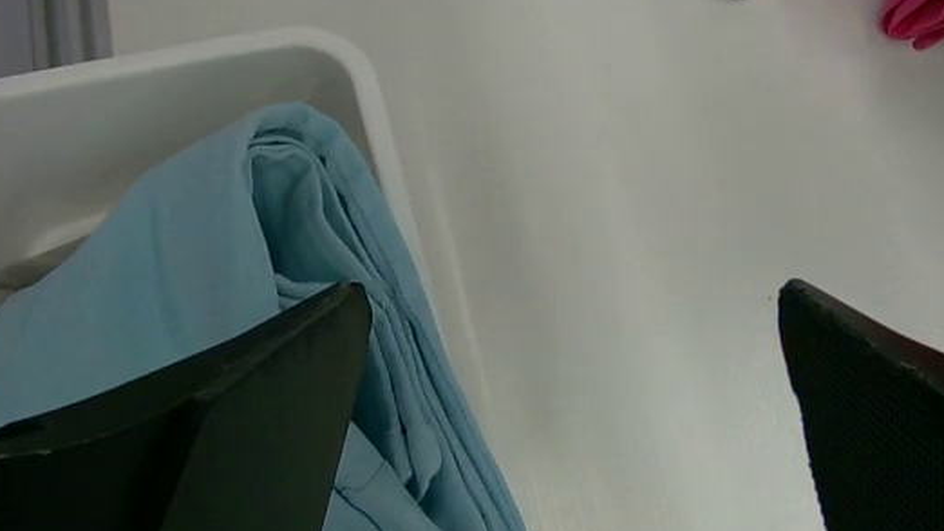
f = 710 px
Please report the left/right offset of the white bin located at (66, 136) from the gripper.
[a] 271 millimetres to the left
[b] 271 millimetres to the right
[a] 271 millimetres to the left

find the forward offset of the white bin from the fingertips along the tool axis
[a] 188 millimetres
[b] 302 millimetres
[a] 188 millimetres

